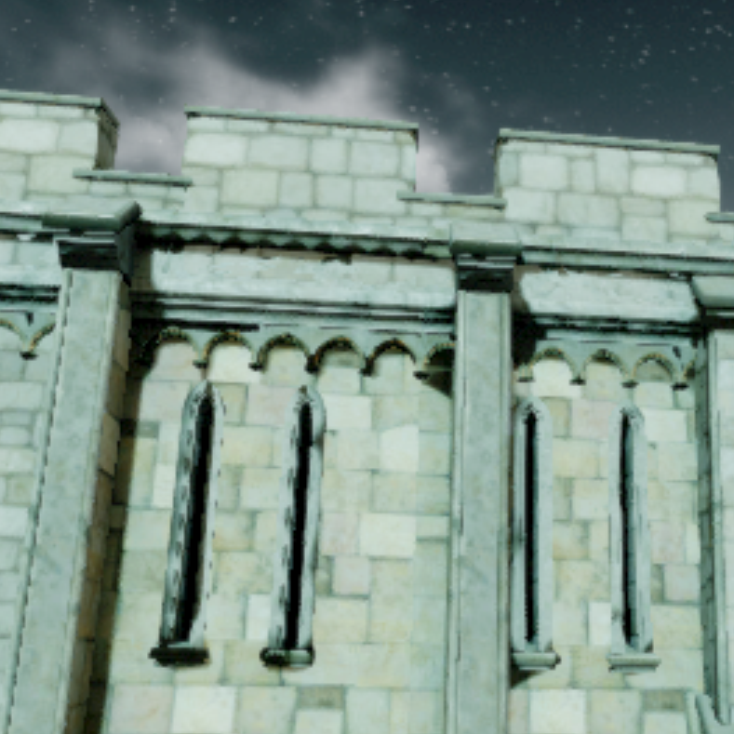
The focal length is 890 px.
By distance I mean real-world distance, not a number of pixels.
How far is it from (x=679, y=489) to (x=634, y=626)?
1.43 metres

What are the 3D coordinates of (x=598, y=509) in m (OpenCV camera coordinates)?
(2.31, 1.41, 8.50)

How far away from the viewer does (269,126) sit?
9665 mm

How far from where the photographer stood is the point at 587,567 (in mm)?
8323

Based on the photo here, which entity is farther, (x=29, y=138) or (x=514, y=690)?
(x=29, y=138)

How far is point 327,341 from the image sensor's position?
29.7ft

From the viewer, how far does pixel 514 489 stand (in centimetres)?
856

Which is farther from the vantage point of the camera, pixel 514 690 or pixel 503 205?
pixel 503 205

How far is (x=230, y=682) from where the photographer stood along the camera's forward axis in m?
8.12

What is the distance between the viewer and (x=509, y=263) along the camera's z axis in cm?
845

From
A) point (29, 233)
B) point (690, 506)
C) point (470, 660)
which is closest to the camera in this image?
point (470, 660)

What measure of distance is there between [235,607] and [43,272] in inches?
146

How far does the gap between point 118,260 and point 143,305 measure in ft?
1.99

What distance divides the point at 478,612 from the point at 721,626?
231 centimetres

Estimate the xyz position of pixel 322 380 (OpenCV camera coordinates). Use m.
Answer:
(-0.38, 0.16, 9.02)

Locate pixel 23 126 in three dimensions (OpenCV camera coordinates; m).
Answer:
(-3.30, -2.33, 9.71)

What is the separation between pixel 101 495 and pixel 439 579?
316cm

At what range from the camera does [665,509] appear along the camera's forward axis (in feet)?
27.8

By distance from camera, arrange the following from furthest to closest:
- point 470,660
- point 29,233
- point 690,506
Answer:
point 29,233 > point 690,506 > point 470,660

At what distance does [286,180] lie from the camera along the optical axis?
946cm

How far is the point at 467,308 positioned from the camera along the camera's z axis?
8600 mm

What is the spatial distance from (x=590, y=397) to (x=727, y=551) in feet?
6.66

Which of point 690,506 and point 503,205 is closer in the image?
point 690,506
